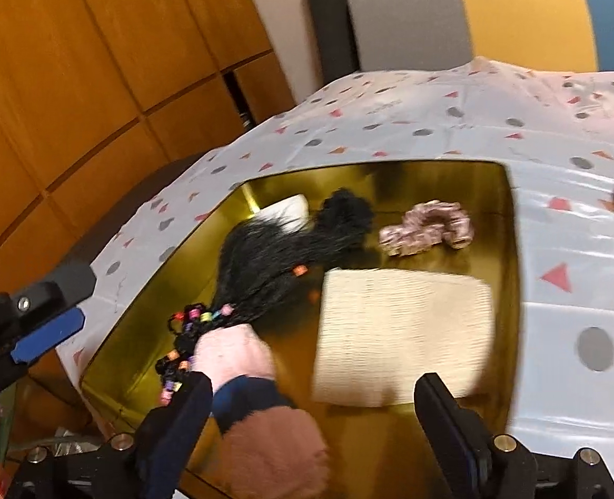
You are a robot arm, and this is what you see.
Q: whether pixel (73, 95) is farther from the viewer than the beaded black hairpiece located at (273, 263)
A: yes
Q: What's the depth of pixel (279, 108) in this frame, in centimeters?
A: ~137.7 centimeters
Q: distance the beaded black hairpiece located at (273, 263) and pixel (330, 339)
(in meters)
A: ~0.077 meters
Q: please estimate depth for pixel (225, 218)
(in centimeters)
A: ~33.9 centimeters
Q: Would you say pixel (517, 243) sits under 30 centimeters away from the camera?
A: yes
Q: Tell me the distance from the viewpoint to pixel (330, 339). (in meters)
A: ~0.188 meters
